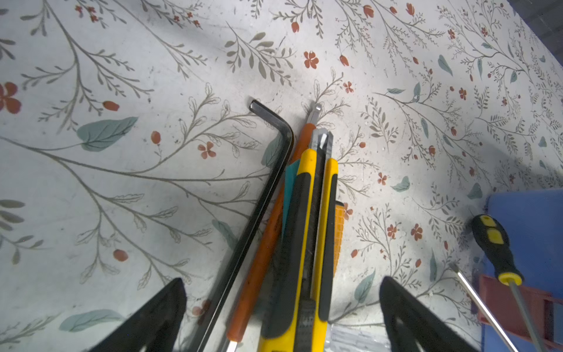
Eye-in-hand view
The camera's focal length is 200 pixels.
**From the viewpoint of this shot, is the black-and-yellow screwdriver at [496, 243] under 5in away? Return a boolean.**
False

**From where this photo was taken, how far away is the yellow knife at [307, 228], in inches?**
It's roughly 5.1in from the lens.

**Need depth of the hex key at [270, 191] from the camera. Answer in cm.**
Estimated at 15.6cm.

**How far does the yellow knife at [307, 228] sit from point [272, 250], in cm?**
The distance is about 3.7cm.

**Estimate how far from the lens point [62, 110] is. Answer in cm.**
11.8cm, roughly.

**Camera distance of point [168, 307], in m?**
Looks like 0.081m.

